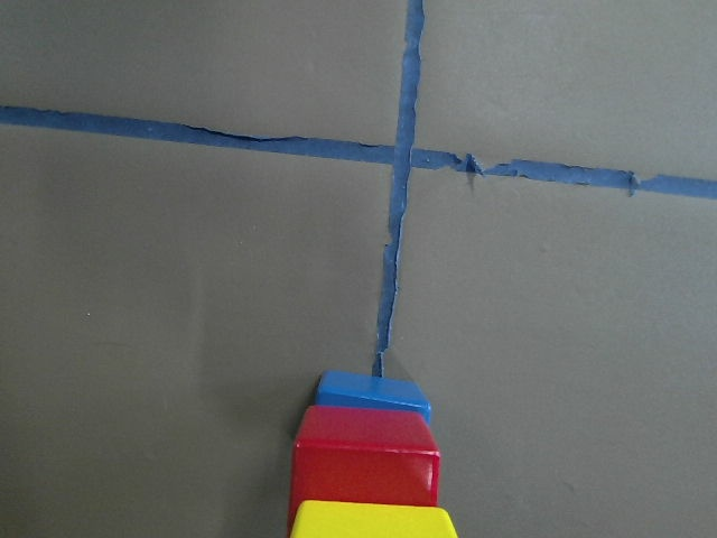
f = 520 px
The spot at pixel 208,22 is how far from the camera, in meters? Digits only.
0.279
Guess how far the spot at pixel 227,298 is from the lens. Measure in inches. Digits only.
10.8
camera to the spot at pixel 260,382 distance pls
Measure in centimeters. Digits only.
27.4
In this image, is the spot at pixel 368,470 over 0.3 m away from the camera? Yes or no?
No
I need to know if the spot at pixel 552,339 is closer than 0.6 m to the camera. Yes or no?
Yes
